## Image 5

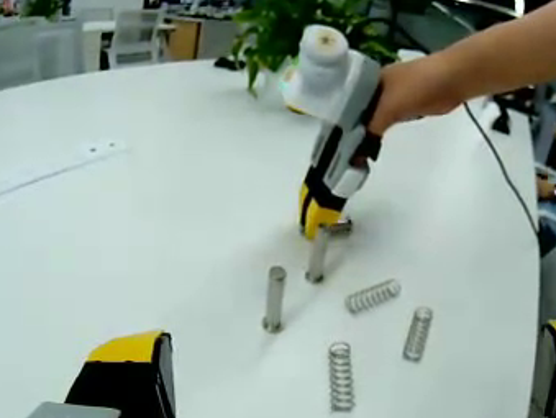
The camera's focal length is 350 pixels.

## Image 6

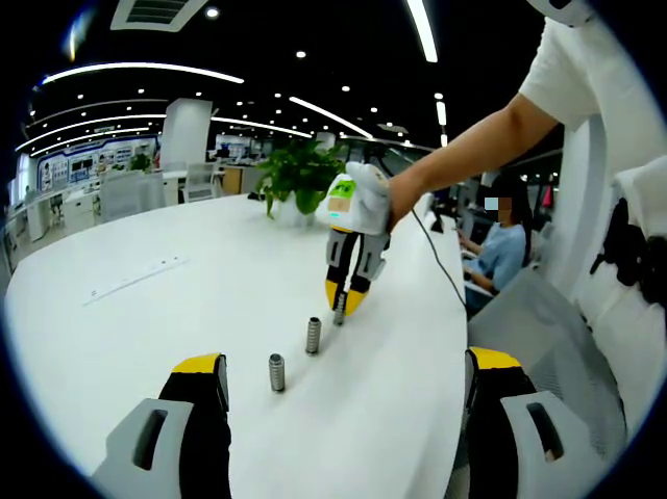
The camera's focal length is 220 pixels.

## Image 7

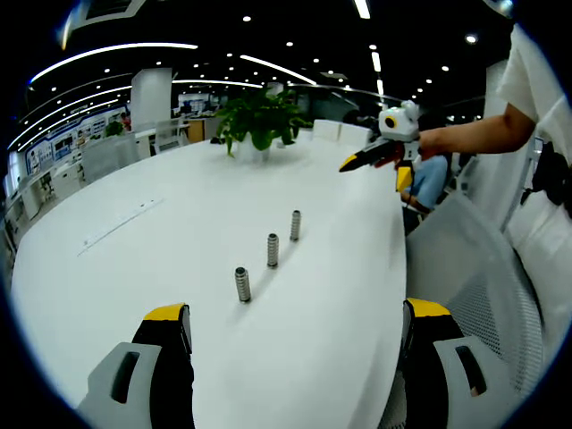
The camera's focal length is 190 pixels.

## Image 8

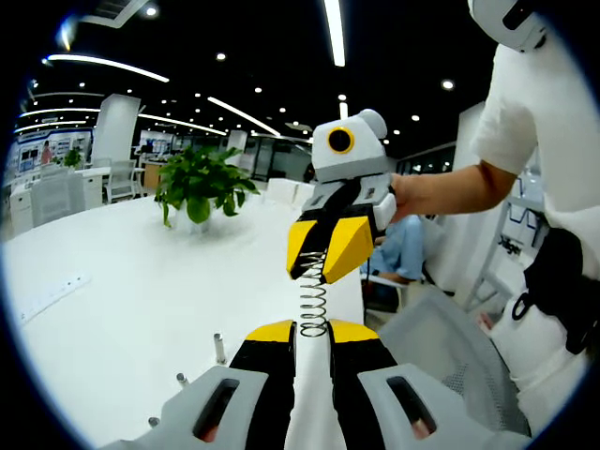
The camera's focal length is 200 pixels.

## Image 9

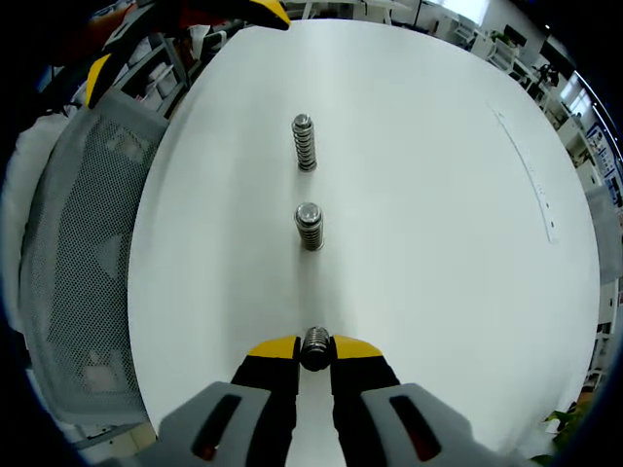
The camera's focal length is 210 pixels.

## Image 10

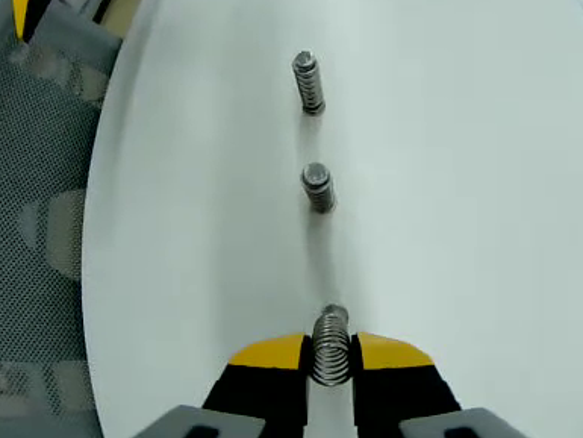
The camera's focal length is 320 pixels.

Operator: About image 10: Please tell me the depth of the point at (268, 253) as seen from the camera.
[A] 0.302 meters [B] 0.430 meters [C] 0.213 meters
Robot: C
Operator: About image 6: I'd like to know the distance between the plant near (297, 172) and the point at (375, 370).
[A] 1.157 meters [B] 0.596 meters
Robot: B
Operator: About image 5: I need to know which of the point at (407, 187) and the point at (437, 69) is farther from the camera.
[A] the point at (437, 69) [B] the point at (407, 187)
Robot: B
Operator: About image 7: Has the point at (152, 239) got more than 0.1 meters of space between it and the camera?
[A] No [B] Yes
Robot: B
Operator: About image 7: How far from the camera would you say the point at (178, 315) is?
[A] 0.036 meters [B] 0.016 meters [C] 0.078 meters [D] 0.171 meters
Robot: C
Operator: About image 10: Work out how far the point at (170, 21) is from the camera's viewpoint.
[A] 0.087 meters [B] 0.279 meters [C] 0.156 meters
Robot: B
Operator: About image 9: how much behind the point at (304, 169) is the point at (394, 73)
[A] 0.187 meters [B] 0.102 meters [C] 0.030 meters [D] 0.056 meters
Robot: D
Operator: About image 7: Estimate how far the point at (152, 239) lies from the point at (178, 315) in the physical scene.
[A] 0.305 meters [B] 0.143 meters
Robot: A
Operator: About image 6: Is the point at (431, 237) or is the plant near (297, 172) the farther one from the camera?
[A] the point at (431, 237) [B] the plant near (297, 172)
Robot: A
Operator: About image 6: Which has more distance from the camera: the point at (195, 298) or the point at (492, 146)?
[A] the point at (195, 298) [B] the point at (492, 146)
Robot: A
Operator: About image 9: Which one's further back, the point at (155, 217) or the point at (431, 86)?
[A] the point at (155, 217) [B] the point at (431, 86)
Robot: B
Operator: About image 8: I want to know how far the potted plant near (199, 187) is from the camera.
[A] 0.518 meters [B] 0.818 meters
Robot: A
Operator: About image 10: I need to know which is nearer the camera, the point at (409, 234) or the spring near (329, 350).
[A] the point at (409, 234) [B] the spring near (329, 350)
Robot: B
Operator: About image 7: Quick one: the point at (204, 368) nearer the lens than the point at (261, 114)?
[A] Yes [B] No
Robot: A
